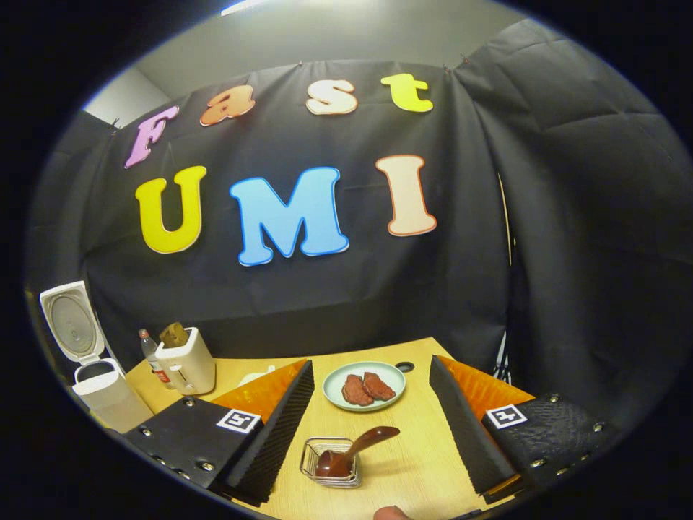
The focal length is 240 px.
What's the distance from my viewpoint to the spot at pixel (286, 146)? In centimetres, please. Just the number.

70

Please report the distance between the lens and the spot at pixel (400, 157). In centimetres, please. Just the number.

72

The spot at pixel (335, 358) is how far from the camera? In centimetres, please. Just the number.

68

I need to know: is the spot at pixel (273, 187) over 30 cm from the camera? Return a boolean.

true

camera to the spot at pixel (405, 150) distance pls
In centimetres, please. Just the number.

72

